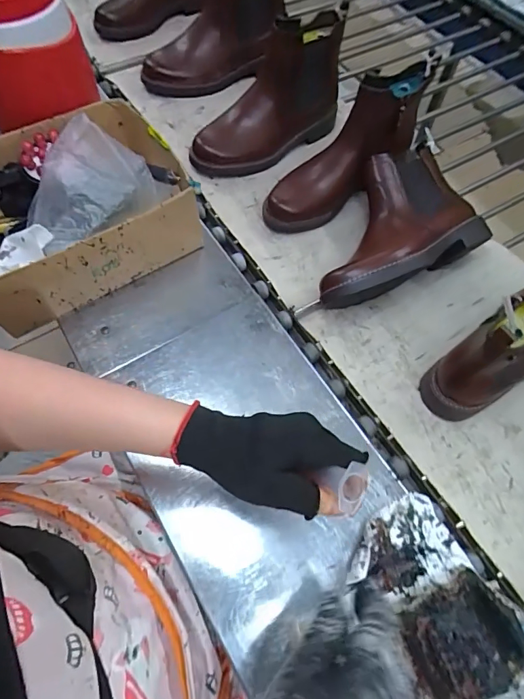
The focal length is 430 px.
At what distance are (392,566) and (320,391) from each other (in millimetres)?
188

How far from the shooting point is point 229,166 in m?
0.667

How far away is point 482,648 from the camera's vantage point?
332mm

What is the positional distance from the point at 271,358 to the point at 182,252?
7.53 inches

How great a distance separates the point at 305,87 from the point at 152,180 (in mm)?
323

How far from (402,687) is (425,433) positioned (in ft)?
0.940

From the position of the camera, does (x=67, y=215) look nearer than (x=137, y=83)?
Yes

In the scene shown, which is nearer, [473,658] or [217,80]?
[473,658]

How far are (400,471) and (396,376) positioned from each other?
0.116m

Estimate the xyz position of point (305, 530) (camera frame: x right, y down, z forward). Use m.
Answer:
(0.044, 0.181, 0.432)

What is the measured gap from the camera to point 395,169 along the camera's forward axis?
590mm

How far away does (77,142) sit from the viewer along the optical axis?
0.455 metres

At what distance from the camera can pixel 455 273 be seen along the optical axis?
24.40 inches

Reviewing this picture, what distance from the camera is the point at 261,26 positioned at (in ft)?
2.357

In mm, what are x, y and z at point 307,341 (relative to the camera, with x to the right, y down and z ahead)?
(60, -11, 565)

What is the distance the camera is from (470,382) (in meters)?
0.473

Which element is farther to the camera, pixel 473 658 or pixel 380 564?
pixel 380 564

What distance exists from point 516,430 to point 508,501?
0.086 meters

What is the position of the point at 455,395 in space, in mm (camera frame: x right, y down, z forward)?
(218, 52, 486)

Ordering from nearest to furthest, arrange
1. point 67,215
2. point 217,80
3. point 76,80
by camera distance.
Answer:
point 67,215 → point 76,80 → point 217,80

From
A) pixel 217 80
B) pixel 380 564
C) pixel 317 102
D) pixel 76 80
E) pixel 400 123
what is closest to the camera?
pixel 380 564

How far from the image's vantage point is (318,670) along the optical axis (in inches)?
10.50

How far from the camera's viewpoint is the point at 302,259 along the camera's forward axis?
0.612 metres
